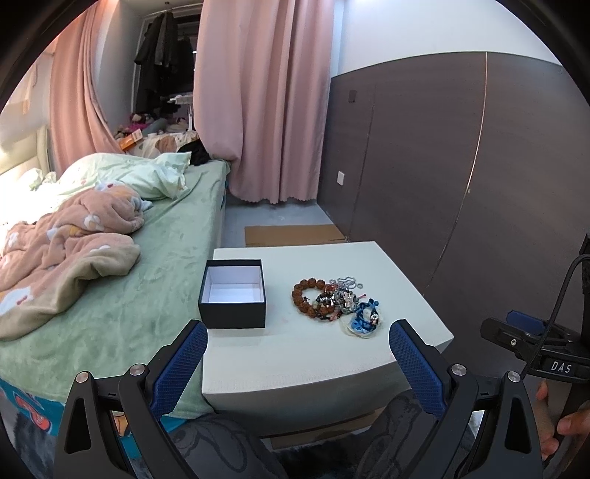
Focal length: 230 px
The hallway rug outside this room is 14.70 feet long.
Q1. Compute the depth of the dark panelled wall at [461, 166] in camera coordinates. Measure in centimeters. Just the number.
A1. 59.8

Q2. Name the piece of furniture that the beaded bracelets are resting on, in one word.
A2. Table

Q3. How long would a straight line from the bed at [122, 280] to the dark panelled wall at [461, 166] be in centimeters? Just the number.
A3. 105.7

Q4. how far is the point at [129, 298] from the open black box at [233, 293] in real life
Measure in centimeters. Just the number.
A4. 22.4

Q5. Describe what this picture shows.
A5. A gripper with blue pads faces a white table holding an open box and a pile of bracelets, with an unmade bed to the left and a dark panelled wall to the right.

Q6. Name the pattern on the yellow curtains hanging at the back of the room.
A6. The curtains are pink, not yellow, and plain.

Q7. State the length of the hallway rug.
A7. 14.70 feet

